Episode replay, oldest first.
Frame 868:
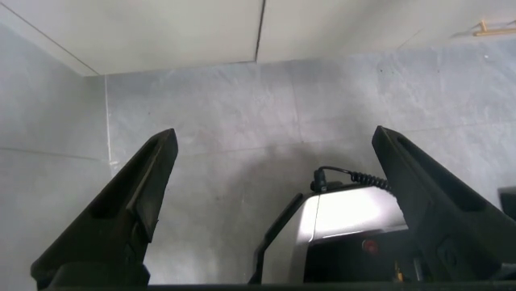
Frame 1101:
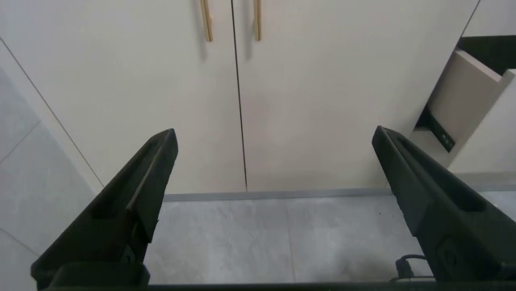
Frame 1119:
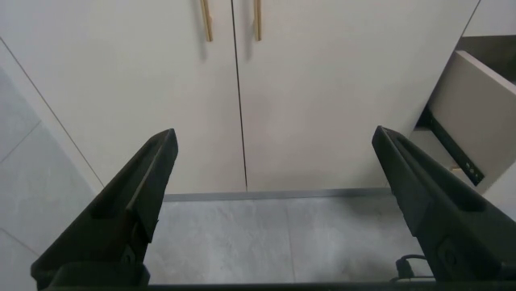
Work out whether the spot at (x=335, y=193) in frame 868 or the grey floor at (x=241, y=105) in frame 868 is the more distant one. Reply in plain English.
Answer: The grey floor at (x=241, y=105) in frame 868 lies farther out.
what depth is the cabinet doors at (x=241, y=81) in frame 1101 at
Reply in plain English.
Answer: Approximately 0.511 meters.
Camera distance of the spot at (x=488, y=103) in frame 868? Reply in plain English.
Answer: 0.866 meters from the camera.
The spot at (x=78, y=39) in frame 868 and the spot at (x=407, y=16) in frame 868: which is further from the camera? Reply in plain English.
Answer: The more distant is the spot at (x=407, y=16) in frame 868.
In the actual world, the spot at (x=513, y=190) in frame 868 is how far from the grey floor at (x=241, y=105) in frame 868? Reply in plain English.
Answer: ~0.900 meters
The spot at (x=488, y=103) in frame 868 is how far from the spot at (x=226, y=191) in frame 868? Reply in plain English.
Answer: Best guess: 0.906 meters.
